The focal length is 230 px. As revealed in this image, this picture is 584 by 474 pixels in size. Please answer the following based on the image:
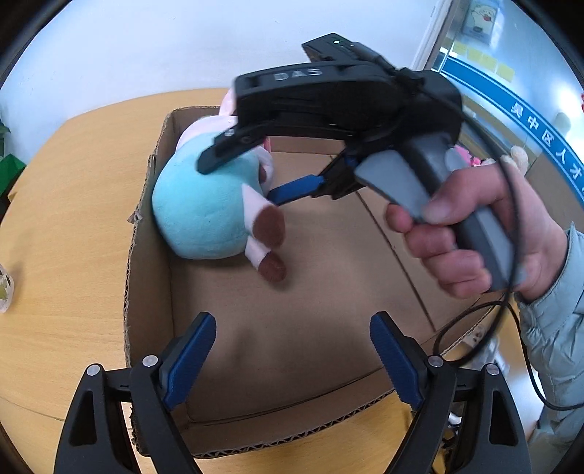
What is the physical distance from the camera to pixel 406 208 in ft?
0.357

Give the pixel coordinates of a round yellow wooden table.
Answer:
[73,182]

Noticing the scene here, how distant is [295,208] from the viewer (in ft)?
0.886

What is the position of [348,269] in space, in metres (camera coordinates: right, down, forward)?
(0.060, 0.017, 0.235)

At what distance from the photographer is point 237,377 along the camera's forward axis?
0.152m

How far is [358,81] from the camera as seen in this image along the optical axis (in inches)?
3.05

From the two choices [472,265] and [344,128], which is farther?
[344,128]

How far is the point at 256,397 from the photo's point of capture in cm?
14.6

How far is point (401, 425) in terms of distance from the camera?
0.151m

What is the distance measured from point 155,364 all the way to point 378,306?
20.8cm

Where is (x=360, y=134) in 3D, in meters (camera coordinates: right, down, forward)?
(0.040, -0.070, 0.114)

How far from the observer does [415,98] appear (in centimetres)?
7.8

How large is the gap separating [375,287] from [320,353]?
0.319 ft

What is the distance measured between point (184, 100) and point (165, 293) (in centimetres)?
56.3

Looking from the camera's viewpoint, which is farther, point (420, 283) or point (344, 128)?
point (420, 283)

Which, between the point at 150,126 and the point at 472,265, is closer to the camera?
the point at 472,265

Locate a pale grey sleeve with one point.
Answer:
(555, 328)

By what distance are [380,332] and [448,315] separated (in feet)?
0.690

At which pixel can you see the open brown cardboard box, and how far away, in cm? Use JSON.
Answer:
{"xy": [146, 263], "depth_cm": 12.6}

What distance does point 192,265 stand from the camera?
19.4 cm

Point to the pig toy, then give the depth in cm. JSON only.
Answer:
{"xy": [204, 212], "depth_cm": 14.4}

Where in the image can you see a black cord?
(500,314)
